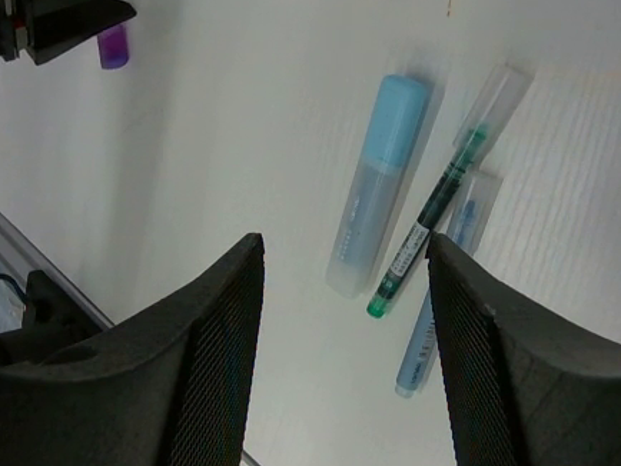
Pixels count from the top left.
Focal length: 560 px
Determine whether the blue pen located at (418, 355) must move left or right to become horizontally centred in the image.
left
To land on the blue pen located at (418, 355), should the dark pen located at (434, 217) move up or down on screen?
down
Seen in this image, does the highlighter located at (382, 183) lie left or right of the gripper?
right
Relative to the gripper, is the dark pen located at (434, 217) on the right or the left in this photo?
right
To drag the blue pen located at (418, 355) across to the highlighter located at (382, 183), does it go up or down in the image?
up
